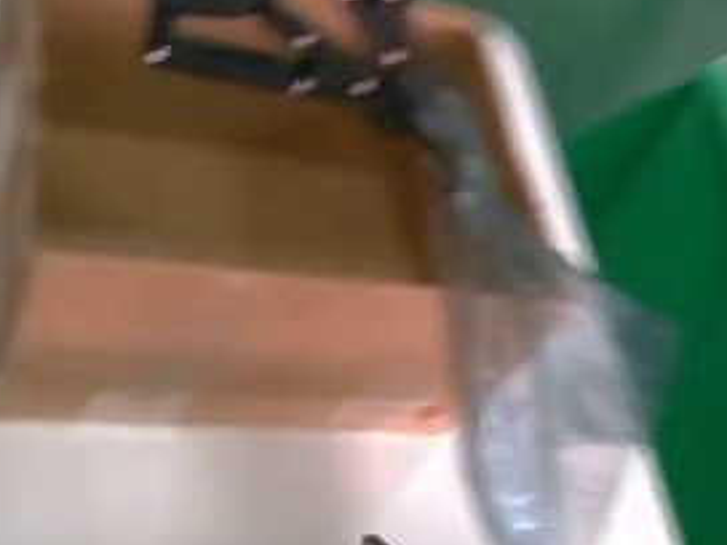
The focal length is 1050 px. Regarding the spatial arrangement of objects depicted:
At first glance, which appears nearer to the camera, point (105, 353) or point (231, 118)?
point (105, 353)

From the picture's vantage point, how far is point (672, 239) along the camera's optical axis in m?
1.220

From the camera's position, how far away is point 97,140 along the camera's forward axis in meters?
0.744

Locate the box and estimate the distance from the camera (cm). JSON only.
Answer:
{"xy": [201, 281], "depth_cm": 49.7}

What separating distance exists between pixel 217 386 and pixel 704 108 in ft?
2.701

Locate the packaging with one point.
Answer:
(533,404)

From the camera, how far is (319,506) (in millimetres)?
635

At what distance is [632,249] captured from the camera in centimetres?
128.3

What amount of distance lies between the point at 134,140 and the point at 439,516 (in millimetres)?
341

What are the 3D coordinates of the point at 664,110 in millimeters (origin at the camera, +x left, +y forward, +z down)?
(-365, 1272, -195)

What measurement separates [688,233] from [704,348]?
0.459ft

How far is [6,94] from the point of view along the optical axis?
59.5 cm

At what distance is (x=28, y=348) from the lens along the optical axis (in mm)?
519

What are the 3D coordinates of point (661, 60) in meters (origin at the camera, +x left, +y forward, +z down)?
(-0.735, 2.591, -0.522)

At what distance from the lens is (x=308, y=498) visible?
2.084 ft

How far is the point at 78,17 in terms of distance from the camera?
26.05 inches

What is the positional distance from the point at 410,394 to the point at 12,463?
0.232 meters
